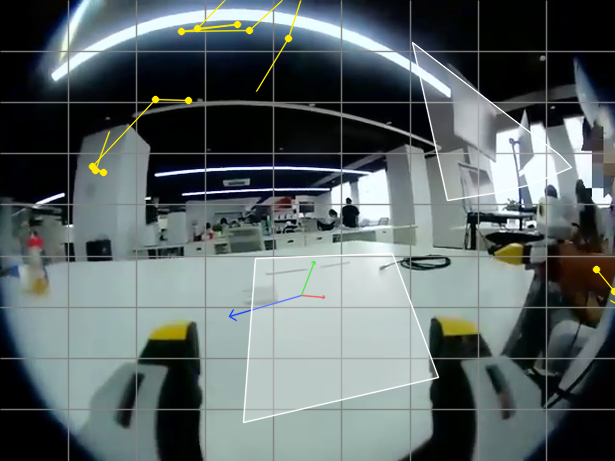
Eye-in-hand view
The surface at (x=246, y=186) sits 18 feet from the camera.
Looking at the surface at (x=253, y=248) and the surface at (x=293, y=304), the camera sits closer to the surface at (x=293, y=304).
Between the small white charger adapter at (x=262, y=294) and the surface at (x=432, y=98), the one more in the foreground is the small white charger adapter at (x=262, y=294).
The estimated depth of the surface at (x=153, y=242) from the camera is 7 feet.
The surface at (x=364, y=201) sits 19 feet from the camera.
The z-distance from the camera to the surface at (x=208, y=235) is 10 feet.
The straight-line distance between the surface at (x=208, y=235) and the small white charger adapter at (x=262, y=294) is 10 feet.
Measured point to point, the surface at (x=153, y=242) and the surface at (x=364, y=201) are 18 feet apart.
